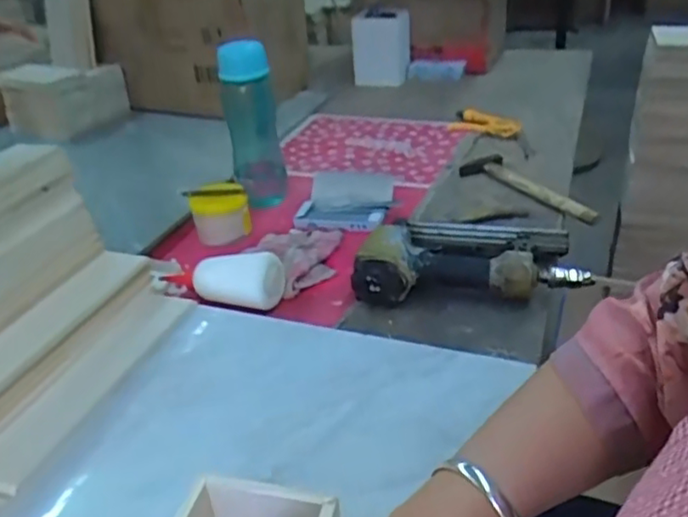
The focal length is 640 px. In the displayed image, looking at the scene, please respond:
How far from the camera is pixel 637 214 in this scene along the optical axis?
98.6 cm

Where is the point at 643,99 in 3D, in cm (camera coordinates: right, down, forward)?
(43.6, -23.1, 93.4)

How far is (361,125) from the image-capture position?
1.235 metres

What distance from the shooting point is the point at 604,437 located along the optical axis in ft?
1.202

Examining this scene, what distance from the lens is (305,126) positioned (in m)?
1.249

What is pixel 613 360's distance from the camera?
0.371 metres

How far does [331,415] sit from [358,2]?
3.740 feet

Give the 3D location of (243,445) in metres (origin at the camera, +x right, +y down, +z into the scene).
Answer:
(-0.084, 0.156, 0.533)

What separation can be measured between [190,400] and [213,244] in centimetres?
31.9

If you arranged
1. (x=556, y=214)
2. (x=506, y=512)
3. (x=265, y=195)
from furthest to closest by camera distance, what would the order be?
(x=265, y=195) > (x=556, y=214) > (x=506, y=512)

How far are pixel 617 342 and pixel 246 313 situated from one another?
426 mm

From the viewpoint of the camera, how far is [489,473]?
0.369 m

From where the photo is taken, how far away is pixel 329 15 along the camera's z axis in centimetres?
258.7

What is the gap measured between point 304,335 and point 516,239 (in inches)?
10.99

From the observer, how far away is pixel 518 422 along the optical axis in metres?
0.386

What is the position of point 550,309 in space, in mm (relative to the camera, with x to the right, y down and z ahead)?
(218, 53, 676)

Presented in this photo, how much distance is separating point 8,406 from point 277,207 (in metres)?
0.518

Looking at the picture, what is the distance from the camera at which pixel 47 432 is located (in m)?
0.560

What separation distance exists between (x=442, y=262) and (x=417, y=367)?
0.159m

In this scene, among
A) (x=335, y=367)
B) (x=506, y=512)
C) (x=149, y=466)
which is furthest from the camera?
(x=335, y=367)

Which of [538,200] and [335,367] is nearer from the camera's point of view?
[335,367]

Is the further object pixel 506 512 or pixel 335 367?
pixel 335 367

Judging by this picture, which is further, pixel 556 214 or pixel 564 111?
pixel 564 111
